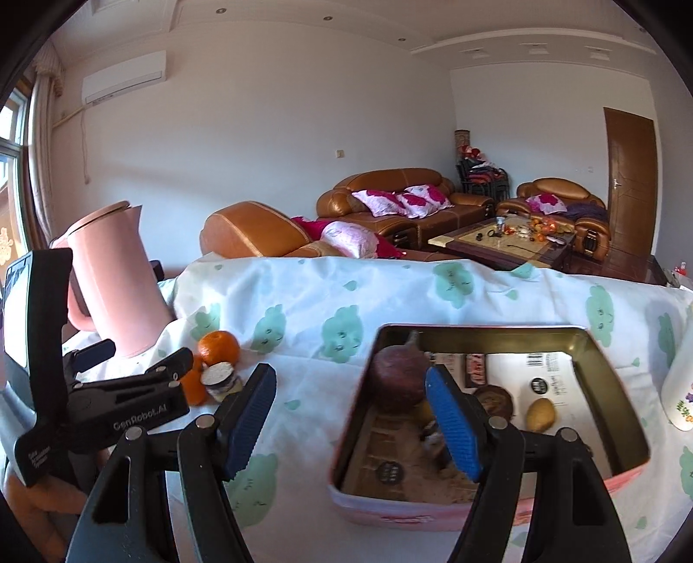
Measured from the camera, the spot at (477, 141) is 3.5 metres away.
Measured from the camera, the spot at (519, 146) is 3.0 metres away.
Measured from the camera, the spot at (340, 129) is 2.5 metres away.
Measured from the camera, the spot at (136, 312) is 0.3 metres away.
Measured from the camera, the spot at (389, 123) is 2.8 metres away.
Measured from the camera, the spot at (184, 224) is 1.9 metres away.
